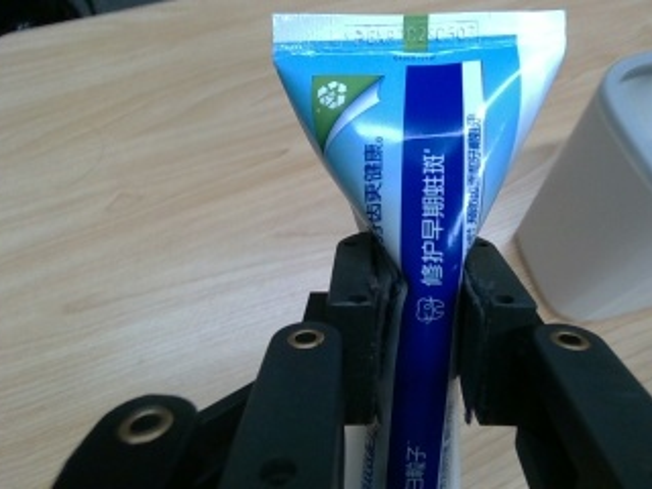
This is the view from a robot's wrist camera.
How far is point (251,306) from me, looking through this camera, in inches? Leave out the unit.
9.5
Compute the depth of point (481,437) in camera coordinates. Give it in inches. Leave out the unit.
8.0
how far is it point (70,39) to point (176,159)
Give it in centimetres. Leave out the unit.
14.7
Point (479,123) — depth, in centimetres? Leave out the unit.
7.9
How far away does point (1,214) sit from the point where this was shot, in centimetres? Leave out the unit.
27.6
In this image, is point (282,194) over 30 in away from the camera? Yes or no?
no
